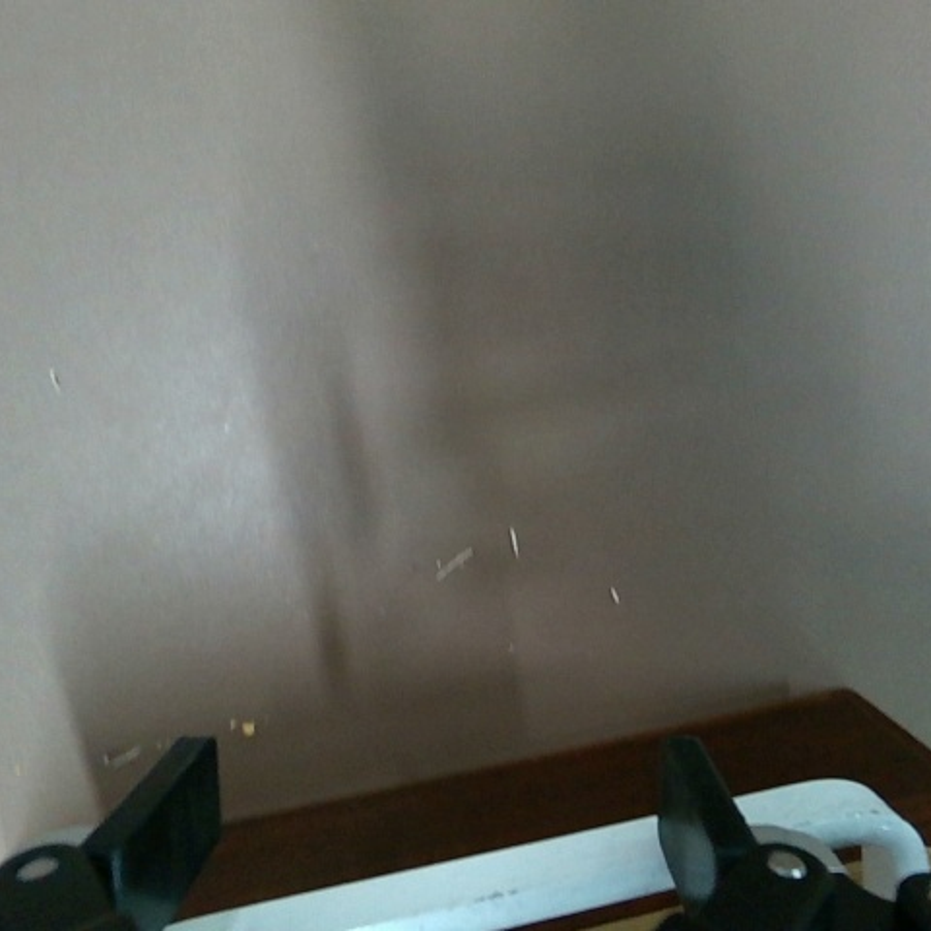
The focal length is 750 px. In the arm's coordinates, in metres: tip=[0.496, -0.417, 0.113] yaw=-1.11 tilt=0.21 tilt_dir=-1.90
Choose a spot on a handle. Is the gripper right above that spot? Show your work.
Handle: at (538, 877)
Where the gripper would land: (411, 565)
Offset right in the picture ~ 0.017 m
Offset up in the picture ~ -0.011 m
Picture right, in the arm's axes = (cos(yaw), sin(yaw)) = (cos(-1.11), sin(-1.11)) = (0.445, -0.896)
Picture up, in the arm's axes = (-sin(yaw), cos(yaw)) = (0.896, 0.445)
Move = offset right * picture right + offset up * picture up = 0.017 * (0.445, -0.896) + (-0.011) * (0.896, 0.445) = (-0.002, -0.020) m
Goal = tip + move = (0.496, -0.417) + (-0.002, -0.020) = (0.494, -0.437) m
Length of the move = sqrt((-0.002)**2 + (-0.020)**2) = 0.02010 m
Lined up (within 0.02 m)? 0.02010 >= 0.02, so no
